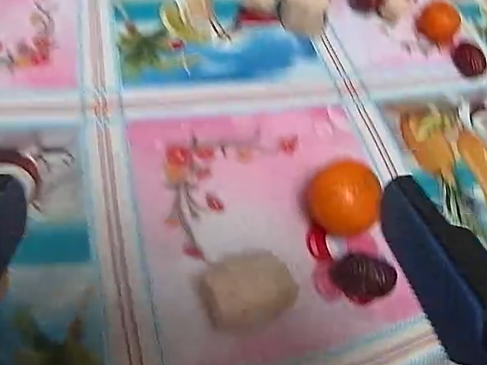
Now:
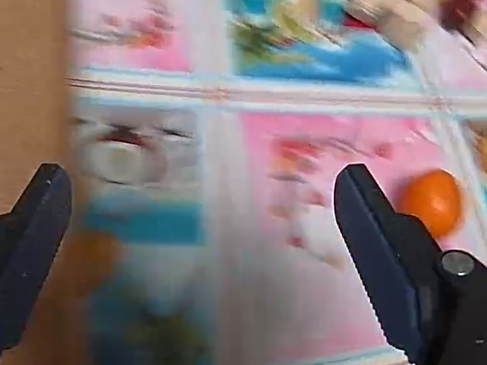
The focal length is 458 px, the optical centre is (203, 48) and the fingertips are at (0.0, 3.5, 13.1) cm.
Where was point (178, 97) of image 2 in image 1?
[63, 114]
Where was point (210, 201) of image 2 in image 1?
[98, 217]
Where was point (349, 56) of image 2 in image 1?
[246, 52]
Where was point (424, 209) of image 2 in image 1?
[332, 203]
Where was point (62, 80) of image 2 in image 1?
out of view
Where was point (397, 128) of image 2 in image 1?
[303, 120]
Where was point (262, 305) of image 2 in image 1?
[160, 322]
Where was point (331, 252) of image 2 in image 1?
[230, 259]
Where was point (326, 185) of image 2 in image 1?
[222, 189]
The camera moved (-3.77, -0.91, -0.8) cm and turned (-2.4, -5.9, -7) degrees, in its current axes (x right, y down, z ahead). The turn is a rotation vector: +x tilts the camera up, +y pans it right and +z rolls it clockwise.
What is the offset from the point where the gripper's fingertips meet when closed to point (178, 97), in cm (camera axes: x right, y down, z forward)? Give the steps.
Same point in image 1: (63, 114)
Lens distortion: too large to triangulate
Depth ≈ 23.4 cm
Right of the camera = (x - centre x) * depth / focal length = (178 - 203) * 23.4 / 458 = -1.3 cm
Down from the camera = (y - centre y) * depth / focal length = (97 - 48) * 23.4 / 458 = 2.5 cm
From the fingertips = (right, down, depth) - fingertips = (-1.3, 2.5, 23.4) - (0.0, 3.5, 13.1) = (-1.3, -1.0, 10.3) cm
Would closing now pinch that exact spot? no
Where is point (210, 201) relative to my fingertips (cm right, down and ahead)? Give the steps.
Same point in image 1: (98, 217)
Lens distortion: too large to triangulate
Depth ≈ 19.8 cm
Right of the camera ≈ 0.3 cm
Down from the camera ≈ 6.9 cm
From the fingertips = (right, down, depth) - fingertips = (0.3, 6.9, 19.8) - (0.0, 3.5, 13.1) = (0.3, 3.4, 6.7) cm
Would closing now pinch that exact spot? no
